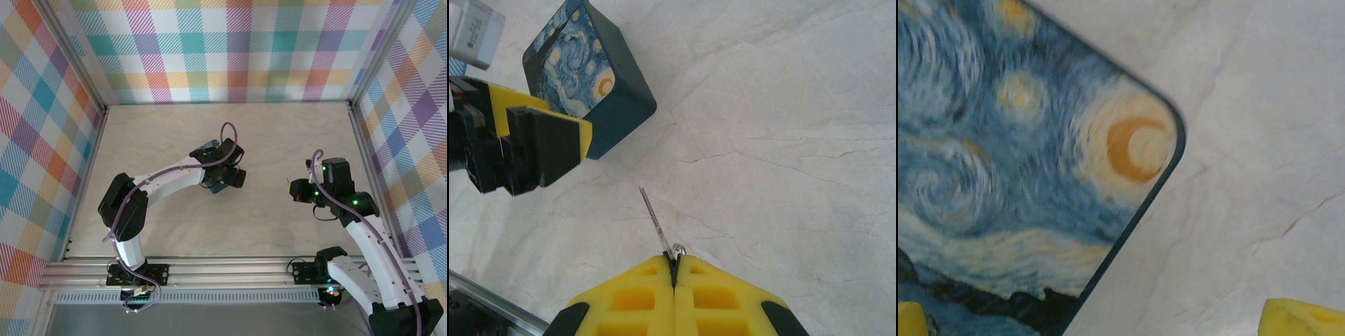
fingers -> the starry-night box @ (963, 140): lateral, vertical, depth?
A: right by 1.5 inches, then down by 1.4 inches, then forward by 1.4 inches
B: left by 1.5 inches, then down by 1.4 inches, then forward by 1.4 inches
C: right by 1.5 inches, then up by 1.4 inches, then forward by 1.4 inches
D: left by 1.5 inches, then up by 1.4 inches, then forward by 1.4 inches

D: left by 1.5 inches, then up by 1.4 inches, then forward by 1.4 inches

